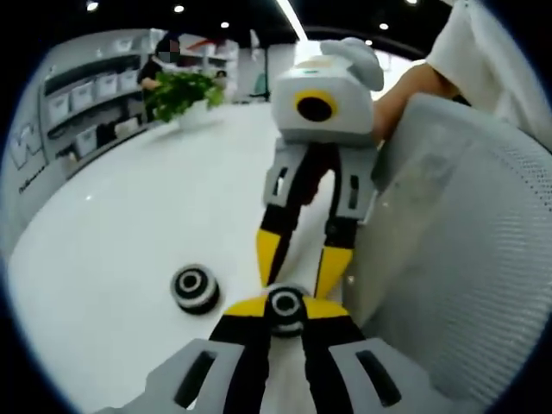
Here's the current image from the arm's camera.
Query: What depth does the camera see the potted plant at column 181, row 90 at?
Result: 0.52 meters
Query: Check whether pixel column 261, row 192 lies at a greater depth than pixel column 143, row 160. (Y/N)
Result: N
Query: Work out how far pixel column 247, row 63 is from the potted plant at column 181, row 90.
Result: 4.40 meters
